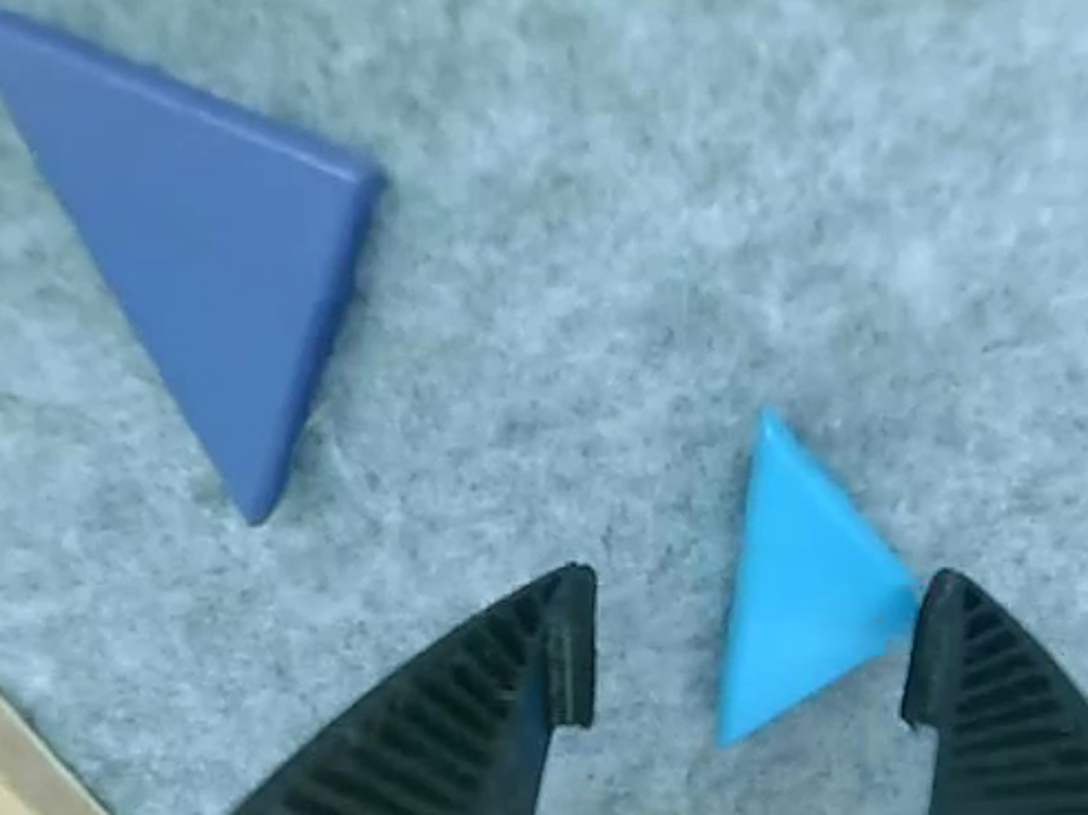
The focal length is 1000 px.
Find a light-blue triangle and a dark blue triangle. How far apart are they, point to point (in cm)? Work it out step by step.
Light-blue triangle: pixel (825, 594), depth: about 12.5 cm
Dark blue triangle: pixel (220, 218), depth: about 11.2 cm
Difference in the image plane: about 8.2 cm
Depth difference = 12.5 - 11.2 = 1.3 cm
Straight-line distance = sqrt(difference in the image plane^2 + depth difference^2) = sqrt(8.2^2 + 1.3^2) = 8.3 cm
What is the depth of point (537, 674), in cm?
10.8
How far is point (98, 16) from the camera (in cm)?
11.5
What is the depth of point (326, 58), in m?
0.115
